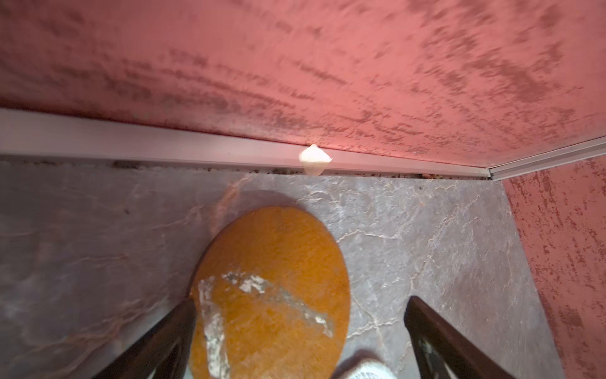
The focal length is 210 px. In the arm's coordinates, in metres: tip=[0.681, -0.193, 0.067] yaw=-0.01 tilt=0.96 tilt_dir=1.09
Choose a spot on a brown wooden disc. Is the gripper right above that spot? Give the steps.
Brown wooden disc: pixel (270, 285)
Where the gripper would land: (262, 302)
Error right in the picture ≈ 0.004 m
Error up in the picture ≈ 0.009 m
Picture right, in the arm's axes = (cos(yaw), sin(yaw)) = (cos(-0.01), sin(-0.01)) = (1.000, -0.010)
Picture up, in the arm's axes = (-sin(yaw), cos(yaw)) = (0.010, 1.000)
Move = error right * picture right + error up * picture up = 0.004 * (1.000, -0.010) + 0.009 * (0.010, 1.000) = (0.004, 0.009) m
Goal = tip + move = (0.681, -0.193) + (0.004, 0.009) = (0.685, -0.184) m
Length of the move = sqrt(0.004^2 + 0.009^2) = 0.010 m
Lined up (within 0.02 m)? 0.010 < 0.02, so yes
